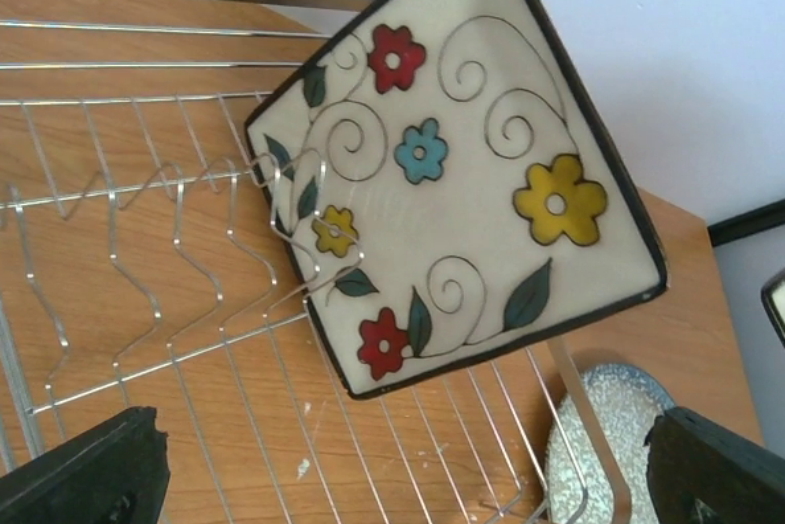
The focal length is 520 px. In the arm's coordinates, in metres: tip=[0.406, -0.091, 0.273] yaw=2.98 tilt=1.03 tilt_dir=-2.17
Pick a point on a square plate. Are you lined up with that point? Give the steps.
Square plate: pixel (481, 189)
Going straight down, the gripper lands at: (139, 483)
Error right in the picture ≈ 0.114 m
Error up in the picture ≈ 0.146 m
Picture right, in the arm's axes = (cos(yaw), sin(yaw)) = (cos(2.98), sin(2.98)) = (-0.987, 0.161)
Picture up, in the arm's axes = (-sin(yaw), cos(yaw)) = (-0.161, -0.987)
Move = error right × picture right + error up × picture up = 0.114 × (-0.987, 0.161) + 0.146 × (-0.161, -0.987) = (-0.136, -0.126) m
Target = tip + move = (0.406, -0.091) + (-0.136, -0.126) = (0.270, -0.217) m
Length of the move = √((-0.136)² + (-0.126)²) = 0.185 m
Lined up (within 0.02 m)? 0.185 ≥ 0.02, so no
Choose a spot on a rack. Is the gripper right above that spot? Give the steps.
Rack: pixel (138, 282)
Going straight down, the gripper lands at: (139, 483)
Error right in the picture ≈ -0.026 m
Error up in the picture ≈ 0.112 m
Picture right, in the arm's axes = (cos(yaw), sin(yaw)) = (cos(2.98), sin(2.98)) = (-0.987, 0.161)
Picture up, in the arm's axes = (-sin(yaw), cos(yaw)) = (-0.161, -0.987)
Move = error right × picture right + error up × picture up = -0.026 × (-0.987, 0.161) + 0.112 × (-0.161, -0.987) = (0.008, -0.115) m
Target = tip + move = (0.406, -0.091) + (0.008, -0.115) = (0.414, -0.206) m
Length of the move = √(0.008² + (-0.115)²) = 0.115 m
Lined up (within 0.02 m)? 0.115 ≥ 0.02, so no
